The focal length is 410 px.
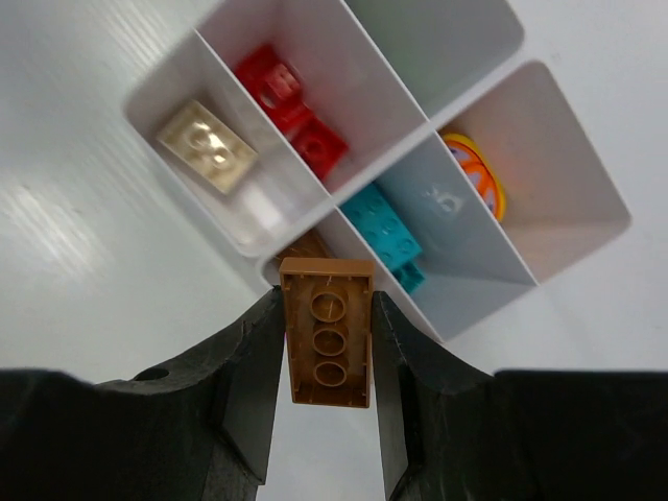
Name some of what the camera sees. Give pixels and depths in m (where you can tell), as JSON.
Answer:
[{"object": "beige lego", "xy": [207, 146], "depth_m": 0.241}, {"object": "brown lego", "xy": [308, 249]}, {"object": "red lego", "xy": [293, 110], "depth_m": 0.265}, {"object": "teal lego", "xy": [386, 235], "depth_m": 0.258}]

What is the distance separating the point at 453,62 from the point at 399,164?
5.8 cm

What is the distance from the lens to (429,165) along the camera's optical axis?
20.3 cm

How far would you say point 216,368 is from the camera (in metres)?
0.078

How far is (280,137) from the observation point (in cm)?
19.0

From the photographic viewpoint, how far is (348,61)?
0.645 feet

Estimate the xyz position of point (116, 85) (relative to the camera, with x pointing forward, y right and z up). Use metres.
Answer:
(0.249, -0.139, 0.101)

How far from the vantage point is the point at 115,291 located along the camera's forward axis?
254 millimetres

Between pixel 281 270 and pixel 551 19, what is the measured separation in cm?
33.3

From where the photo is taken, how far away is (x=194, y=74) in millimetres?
194

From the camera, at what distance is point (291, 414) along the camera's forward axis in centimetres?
28.6

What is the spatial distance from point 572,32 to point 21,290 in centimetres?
44.2

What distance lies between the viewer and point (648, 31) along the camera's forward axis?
355mm

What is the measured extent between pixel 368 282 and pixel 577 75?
0.317 m

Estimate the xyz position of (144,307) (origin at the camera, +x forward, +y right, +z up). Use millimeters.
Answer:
(258, -125, -37)

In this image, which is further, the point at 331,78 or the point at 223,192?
the point at 223,192

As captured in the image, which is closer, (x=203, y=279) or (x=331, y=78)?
(x=331, y=78)

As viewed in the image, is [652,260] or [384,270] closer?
[384,270]
